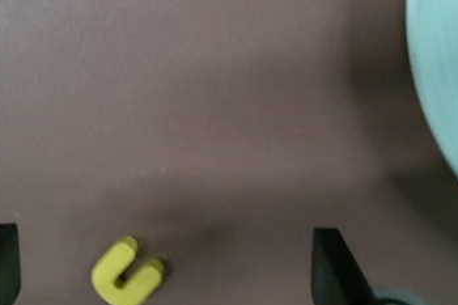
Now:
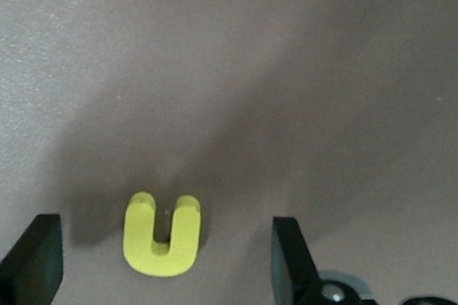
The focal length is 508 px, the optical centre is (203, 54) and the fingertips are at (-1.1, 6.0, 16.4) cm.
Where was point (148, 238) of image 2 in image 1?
[116, 272]
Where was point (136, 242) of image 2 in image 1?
[105, 273]
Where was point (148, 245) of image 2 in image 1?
[113, 278]
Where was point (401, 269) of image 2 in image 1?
out of view
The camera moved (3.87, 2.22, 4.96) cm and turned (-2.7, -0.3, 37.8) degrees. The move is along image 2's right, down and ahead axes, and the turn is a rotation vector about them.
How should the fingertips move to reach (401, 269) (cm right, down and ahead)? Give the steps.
In image 1: out of view, so can't triangulate
Estimated depth ≈ 16.7 cm
Right of the camera = (x - centre x) * depth / focal length = (401 - 203) * 16.7 / 508 = 6.5 cm
Down from the camera = (y - centre y) * depth / focal length = (269 - 54) * 16.7 / 508 = 7.1 cm
From the fingertips = (right, down, depth) - fingertips = (6.5, 7.1, 16.7) - (-1.1, 6.0, 16.4) = (7.6, 1.1, 0.3) cm
Would the fingertips close on that exact spot? no
